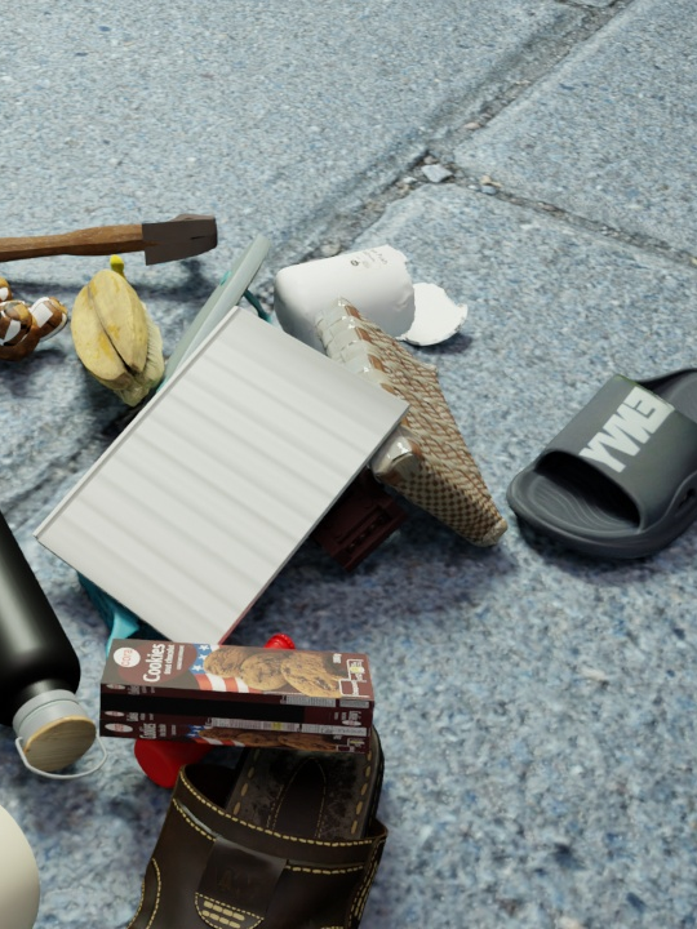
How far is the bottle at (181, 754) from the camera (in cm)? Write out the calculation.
Opposite edges: (145, 775), (286, 634)
Physical span across the view ≈ 11.5 cm
Apparent span = √((286 − 145)² + (775 − 634)²) = 199 px
Focal length ≈ 1180 px
Distance = focal length × physical span / apparent span = 1180 × 11.5 / 199 = 68.2 cm
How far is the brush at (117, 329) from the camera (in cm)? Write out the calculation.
Opposite edges: (84, 286), (148, 394)
Physical span across the view ≈ 9.6 cm
Apparent span = √((148 − 84)² + (394 − 286)²) = 126 px
Distance = focal length × physical span / apparent span = 1180 × 9.6 / 126 = 89.9 cm
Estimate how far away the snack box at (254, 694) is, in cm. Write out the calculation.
Opposite edges: (99, 687), (373, 705)
Physical span across the view ≈ 14.7 cm
Apparent span = √((373 − 99)² + (705 − 687)²) = 275 px
Distance = focal length × physical span / apparent span = 1180 × 14.7 / 275 = 63.1 cm
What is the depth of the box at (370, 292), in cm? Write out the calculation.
Opposite edges: (275, 311), (468, 308)
Physical span across the view ≈ 15.8 cm
Apparent span = √((468 − 275)² + (311 − 308)²) = 193 px
Distance = focal length × physical span / apparent span = 1180 × 15.8 / 193 = 96.6 cm
